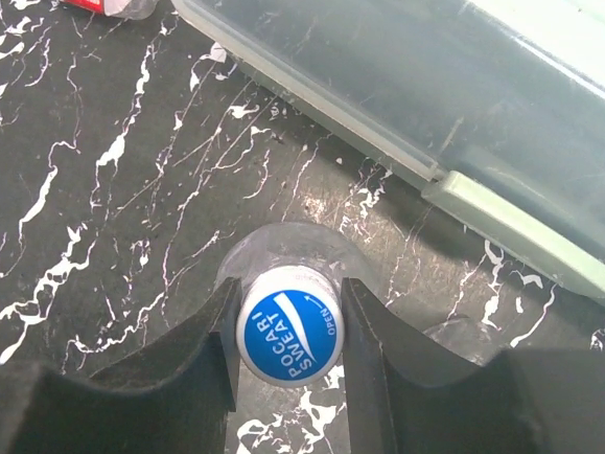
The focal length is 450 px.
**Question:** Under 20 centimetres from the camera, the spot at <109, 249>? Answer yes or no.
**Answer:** no

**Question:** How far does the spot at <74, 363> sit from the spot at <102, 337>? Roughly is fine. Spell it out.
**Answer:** three centimetres

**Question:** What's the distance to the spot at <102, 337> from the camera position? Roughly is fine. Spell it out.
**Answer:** thirty-four centimetres

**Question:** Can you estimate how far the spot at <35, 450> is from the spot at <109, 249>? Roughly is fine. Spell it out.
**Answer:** thirty-three centimetres

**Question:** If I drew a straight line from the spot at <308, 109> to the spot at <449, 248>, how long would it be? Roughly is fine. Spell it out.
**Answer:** fourteen centimetres

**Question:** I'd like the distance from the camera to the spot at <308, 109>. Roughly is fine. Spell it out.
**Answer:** thirty centimetres

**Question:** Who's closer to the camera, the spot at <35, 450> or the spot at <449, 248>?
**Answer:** the spot at <35, 450>

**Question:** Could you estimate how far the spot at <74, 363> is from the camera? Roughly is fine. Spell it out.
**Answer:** thirty-four centimetres

